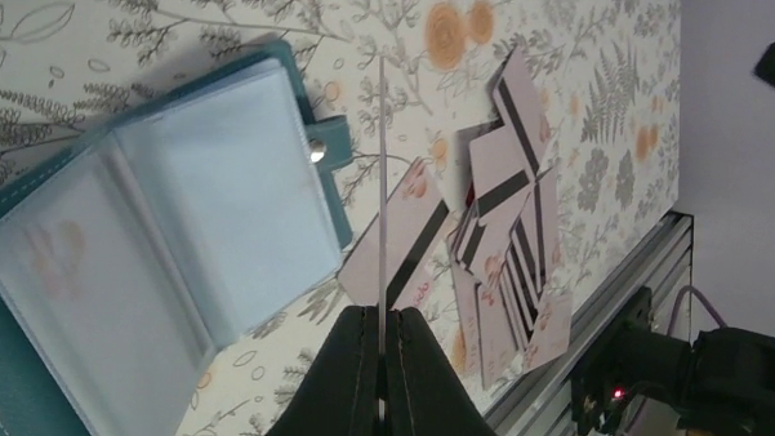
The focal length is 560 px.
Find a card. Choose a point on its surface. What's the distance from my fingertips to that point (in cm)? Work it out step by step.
Where the fingertips would meet: pixel (383, 337), depth ~ 9.5 cm
Card: pixel (546, 348), depth ~ 46.3 cm
Forward = object depth - fingertip depth = 46.3 - 9.5 = 36.8 cm
Right of the fingertips ~ 14.3 cm
Down from the fingertips ~ 14.3 cm
Straight-line distance = sqrt(forward**2 + right**2 + down**2) = sqrt(36.8**2 + 14.3**2 + 14.3**2) = 42.0 cm
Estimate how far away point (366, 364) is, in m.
0.073
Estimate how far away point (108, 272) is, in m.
0.167
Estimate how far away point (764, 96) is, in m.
0.698
